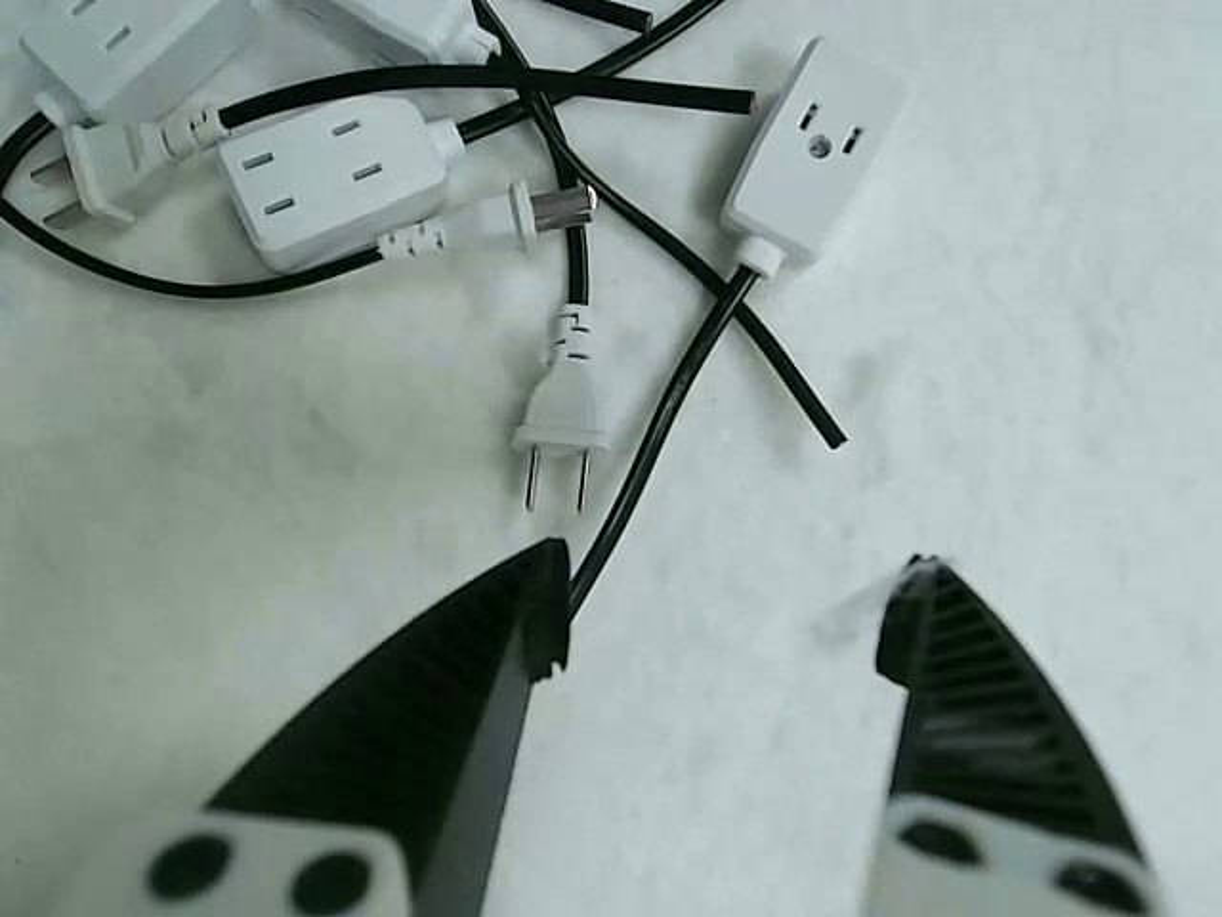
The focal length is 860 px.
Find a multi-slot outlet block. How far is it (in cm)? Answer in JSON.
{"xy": [335, 176], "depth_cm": 20.1}
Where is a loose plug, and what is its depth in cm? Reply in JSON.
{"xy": [564, 409], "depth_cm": 21.4}
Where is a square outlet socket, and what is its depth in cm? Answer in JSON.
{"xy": [812, 130], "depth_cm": 20.7}
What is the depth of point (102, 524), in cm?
20.9
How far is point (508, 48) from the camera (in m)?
0.218
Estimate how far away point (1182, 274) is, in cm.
23.0
